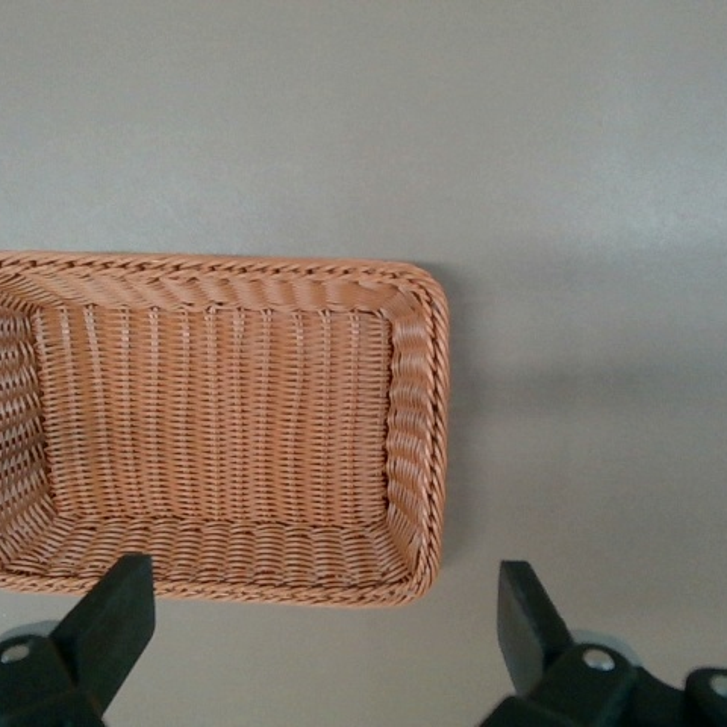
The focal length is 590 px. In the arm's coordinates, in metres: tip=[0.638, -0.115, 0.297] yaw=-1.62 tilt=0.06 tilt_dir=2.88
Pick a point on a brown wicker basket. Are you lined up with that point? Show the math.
Brown wicker basket: at (229, 417)
Going straight down, the gripper lands at: (355, 396)
Gap right in the picture ≈ -0.099 m
Gap up in the picture ≈ -0.016 m
Picture right, in the arm's axes = (cos(yaw), sin(yaw)) = (cos(-1.62), sin(-1.62)) = (-0.049, -0.999)
Picture up, in the arm's axes = (-sin(yaw), cos(yaw)) = (0.999, -0.049)
Move = gap right · picture right + gap up · picture up = -0.099 · (-0.049, -0.999) + (-0.016) · (0.999, -0.049) = (-0.011, 0.100) m
Goal = tip + move = (0.638, -0.115) + (-0.011, 0.100) = (0.627, -0.015) m
Distance to move = √((-0.011)² + 0.100²) = 0.101 m
Lined up (within 0.02 m)? 0.101 ≥ 0.02, so no
